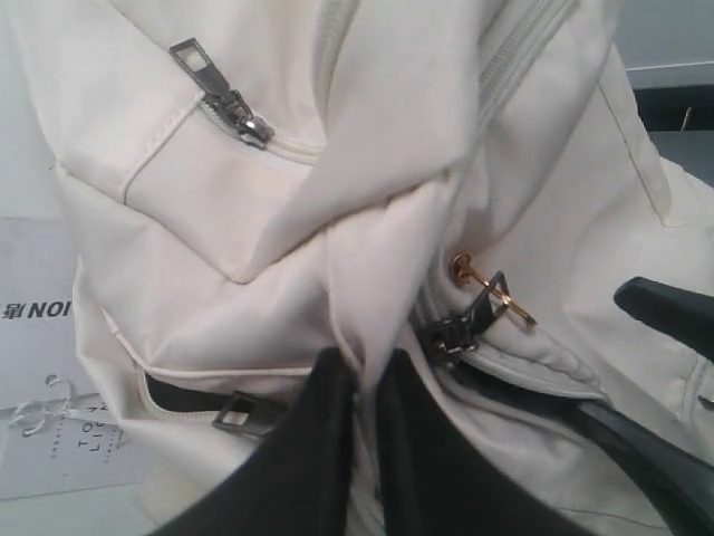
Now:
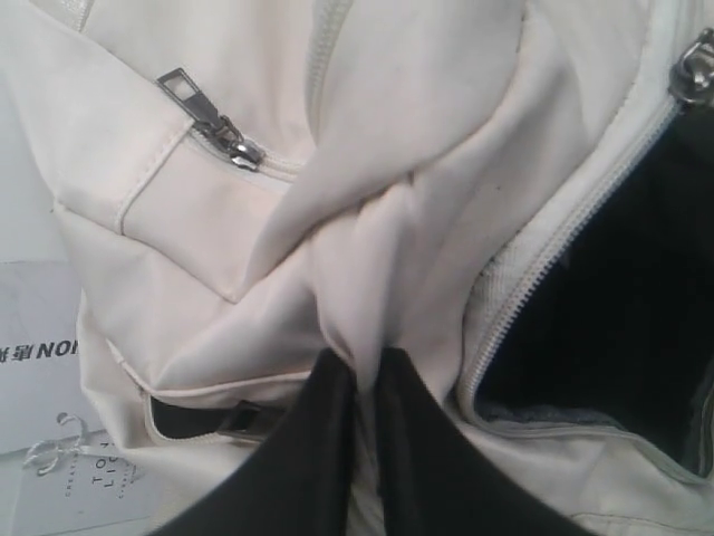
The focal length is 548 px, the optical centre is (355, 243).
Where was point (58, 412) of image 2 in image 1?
[47, 374]
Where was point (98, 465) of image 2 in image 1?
[85, 429]
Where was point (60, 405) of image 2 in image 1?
[50, 367]
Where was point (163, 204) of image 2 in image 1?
[168, 168]
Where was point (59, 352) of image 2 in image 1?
[51, 313]
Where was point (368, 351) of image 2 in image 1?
moved
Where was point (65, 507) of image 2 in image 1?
[49, 469]
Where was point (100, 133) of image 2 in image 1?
[107, 90]
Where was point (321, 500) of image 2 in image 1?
on the gripper
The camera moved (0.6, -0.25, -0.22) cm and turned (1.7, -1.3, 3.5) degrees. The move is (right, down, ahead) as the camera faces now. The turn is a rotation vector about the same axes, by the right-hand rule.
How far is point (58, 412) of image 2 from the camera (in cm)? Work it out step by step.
Same point in image 1: (47, 374)
Lens distortion: small
With the camera's turn undone = (47, 374) rotated by (-1.7, 1.3, -3.5) degrees = (70, 408)
Shift in x = 70 - 58 = 12 px
Pixels from centre = 70 - 355 = -285 px
Depth = (focal length * move right - pixels from centre * move ahead) / shift = (548 * 0.6 - (-285) * (-0.22)) / 12 = (328.8 - 62.7) / 12 = 266.1 / 12 = 22.2 cm
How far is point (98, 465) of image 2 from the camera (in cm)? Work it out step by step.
Same point in image 1: (85, 429)
Lens distortion: small
With the camera's turn undone = (85, 429) rotated by (-1.7, 1.3, -3.5) degrees = (110, 461)
Shift in x = 110 - 98 = 12 px
Pixels from centre = 110 - 355 = -245 px
Depth = (focal length * move right - pixels from centre * move ahead) / shift = (548 * 0.6 - (-245) * (-0.22)) / 12 = (328.8 - 53.9) / 12 = 274.9 / 12 = 22.9 cm
